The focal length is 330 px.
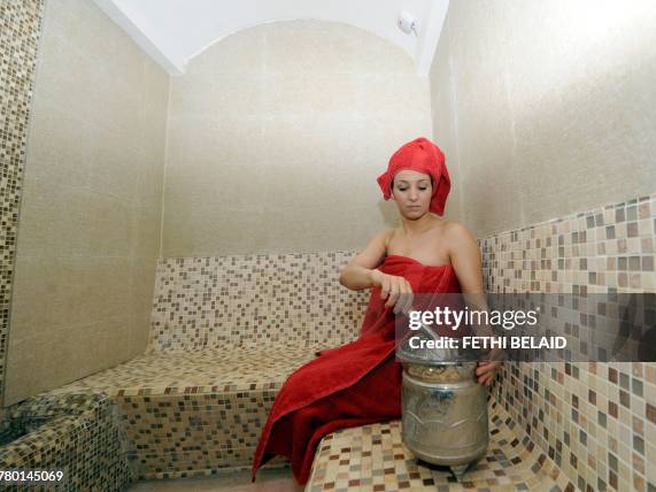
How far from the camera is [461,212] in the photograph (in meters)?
1.63

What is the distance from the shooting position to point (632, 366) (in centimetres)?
52

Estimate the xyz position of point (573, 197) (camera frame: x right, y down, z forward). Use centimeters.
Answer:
(54, -11, 72)

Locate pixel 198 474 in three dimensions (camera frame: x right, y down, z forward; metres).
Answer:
(-0.53, 0.93, 1.35)

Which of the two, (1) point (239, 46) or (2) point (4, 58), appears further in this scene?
(1) point (239, 46)

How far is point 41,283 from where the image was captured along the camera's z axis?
1.35 metres

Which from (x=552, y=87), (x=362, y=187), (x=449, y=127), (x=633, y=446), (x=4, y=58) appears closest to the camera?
(x=633, y=446)

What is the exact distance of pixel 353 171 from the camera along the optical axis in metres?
2.17

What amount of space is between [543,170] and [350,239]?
53.2 inches

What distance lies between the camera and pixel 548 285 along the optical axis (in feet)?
2.53

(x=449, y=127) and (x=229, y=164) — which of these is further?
(x=229, y=164)

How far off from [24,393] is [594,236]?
189cm

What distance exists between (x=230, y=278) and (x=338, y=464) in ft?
4.79

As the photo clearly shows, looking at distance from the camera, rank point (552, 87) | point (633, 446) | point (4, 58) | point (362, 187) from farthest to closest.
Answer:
point (362, 187) → point (4, 58) → point (552, 87) → point (633, 446)

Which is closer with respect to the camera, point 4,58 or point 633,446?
point 633,446

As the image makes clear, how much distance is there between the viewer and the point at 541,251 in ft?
2.65

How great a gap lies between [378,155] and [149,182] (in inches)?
58.1

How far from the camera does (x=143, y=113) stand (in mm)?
2030

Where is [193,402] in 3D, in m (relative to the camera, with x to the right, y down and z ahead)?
(-0.54, 0.63, 1.32)

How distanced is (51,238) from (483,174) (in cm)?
180

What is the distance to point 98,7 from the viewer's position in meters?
1.72

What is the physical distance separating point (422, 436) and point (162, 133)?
7.59 ft

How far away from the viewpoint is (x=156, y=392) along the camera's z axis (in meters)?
1.33
